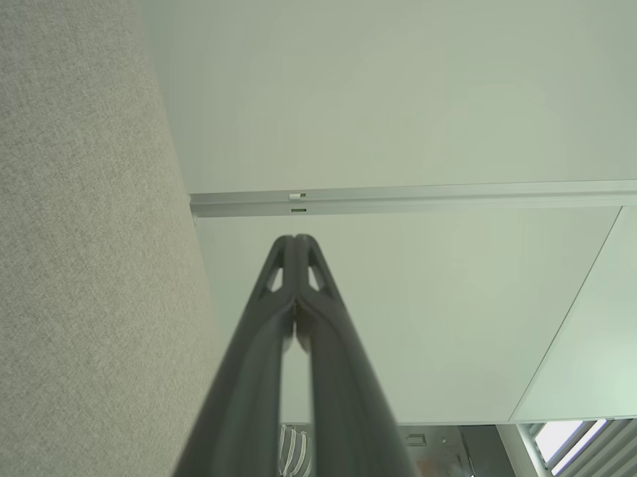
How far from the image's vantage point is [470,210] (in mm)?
791

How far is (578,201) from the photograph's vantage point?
0.758 meters

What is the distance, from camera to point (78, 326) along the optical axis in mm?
191

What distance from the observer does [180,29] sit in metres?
0.570

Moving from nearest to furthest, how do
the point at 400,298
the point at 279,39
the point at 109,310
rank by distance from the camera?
the point at 109,310, the point at 279,39, the point at 400,298

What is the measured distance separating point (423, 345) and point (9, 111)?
1.103m

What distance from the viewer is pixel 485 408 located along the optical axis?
4.111 feet

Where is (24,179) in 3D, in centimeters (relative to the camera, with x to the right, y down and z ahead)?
(-14.0, -2.8, 15.4)

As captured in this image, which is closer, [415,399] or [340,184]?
[340,184]

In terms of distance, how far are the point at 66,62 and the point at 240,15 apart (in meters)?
0.461

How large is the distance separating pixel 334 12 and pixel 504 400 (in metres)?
1.265

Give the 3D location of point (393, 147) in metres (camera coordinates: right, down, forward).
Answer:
(0.146, -0.178, 0.700)

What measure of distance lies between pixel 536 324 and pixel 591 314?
0.434 feet

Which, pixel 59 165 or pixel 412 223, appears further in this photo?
pixel 412 223

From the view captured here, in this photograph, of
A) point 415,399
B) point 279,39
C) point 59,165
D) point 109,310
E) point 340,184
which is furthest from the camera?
point 415,399

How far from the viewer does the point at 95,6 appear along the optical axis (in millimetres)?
210

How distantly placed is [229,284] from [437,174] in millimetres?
599

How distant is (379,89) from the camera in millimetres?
631

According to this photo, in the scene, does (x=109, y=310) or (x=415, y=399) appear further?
(x=415, y=399)

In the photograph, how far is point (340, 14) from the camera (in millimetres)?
556

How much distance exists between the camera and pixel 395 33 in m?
0.572

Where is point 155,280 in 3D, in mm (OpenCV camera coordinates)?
(-140, 36, 295)

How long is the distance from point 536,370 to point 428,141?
0.861 m
